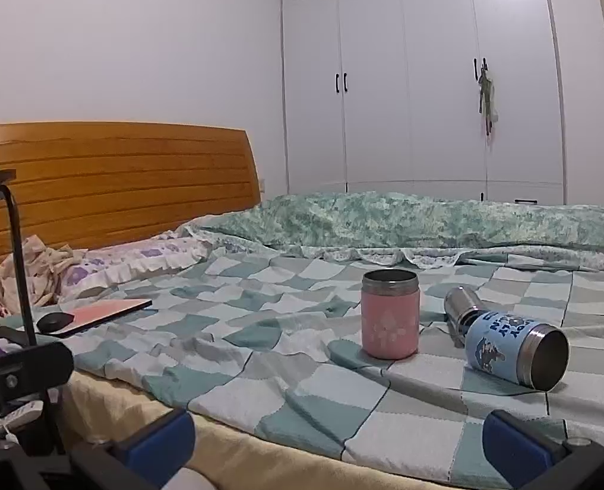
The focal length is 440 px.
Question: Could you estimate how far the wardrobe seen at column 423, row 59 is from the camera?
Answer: 8 feet

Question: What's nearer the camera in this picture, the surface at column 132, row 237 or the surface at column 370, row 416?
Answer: the surface at column 370, row 416

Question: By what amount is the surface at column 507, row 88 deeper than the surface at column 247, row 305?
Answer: 4 feet

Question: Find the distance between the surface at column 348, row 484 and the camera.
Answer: 1 foot

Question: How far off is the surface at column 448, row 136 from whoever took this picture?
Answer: 8 feet

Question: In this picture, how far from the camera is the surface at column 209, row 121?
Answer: 8 feet

